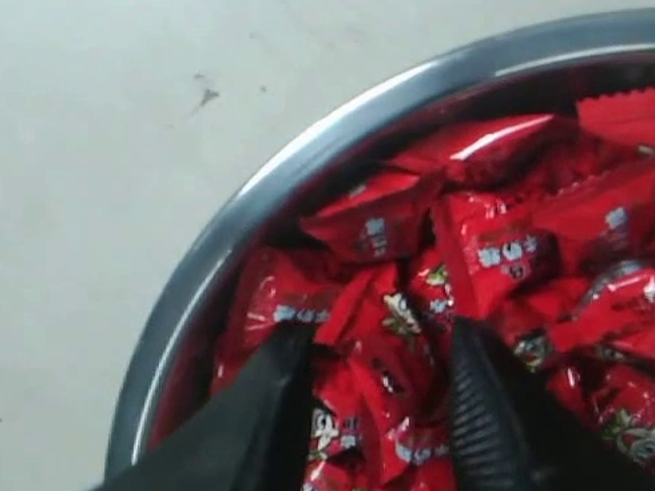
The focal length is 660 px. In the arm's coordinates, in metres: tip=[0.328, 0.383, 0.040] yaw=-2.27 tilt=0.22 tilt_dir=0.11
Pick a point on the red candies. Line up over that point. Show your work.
Red candies: at (602, 300)
Spot straight below the gripper: (401, 303)
Gap right in the image ~ 0.044 m
Gap up in the image ~ 0.005 m
Image right, in the arm's axes = (cos(yaw), sin(yaw)) = (cos(-2.27), sin(-2.27)) = (-0.644, -0.765)
Image up, in the arm's axes = (-sin(yaw), cos(yaw)) = (0.765, -0.644)
Move = gap right * image right + gap up * image up = 0.044 * (-0.644, -0.765) + 0.005 * (0.765, -0.644) = (-0.025, -0.037) m
Target = tip + move = (0.328, 0.383) + (-0.025, -0.037) = (0.303, 0.346) m
Length of the move = sqrt((-0.025)**2 + (-0.037)**2) = 0.045 m
Lined up before the move (within 0.02 m)? 0.045 >= 0.02, so no
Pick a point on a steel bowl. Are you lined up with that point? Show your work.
Steel bowl: at (229, 220)
Spot straight below the gripper: (401, 303)
Gap right in the image ~ -0.034 m
Gap up in the image ~ 0.021 m
Image right, in the arm's axes = (cos(yaw), sin(yaw)) = (cos(-2.27), sin(-2.27)) = (-0.644, -0.765)
Image up, in the arm's axes = (-sin(yaw), cos(yaw)) = (0.765, -0.644)
Move = gap right * image right + gap up * image up = -0.034 * (-0.644, -0.765) + 0.021 * (0.765, -0.644) = (0.038, 0.012) m
Target = tip + move = (0.328, 0.383) + (0.038, 0.012) = (0.366, 0.395) m
Length of the move = sqrt(0.038**2 + 0.012**2) = 0.040 m
Lined up (within 0.02 m)? 0.040 >= 0.02, so no
